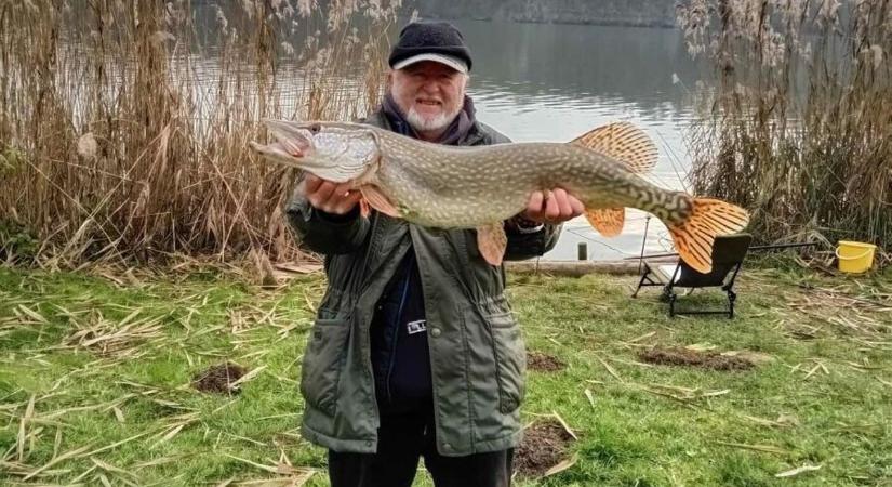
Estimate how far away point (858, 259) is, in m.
6.840
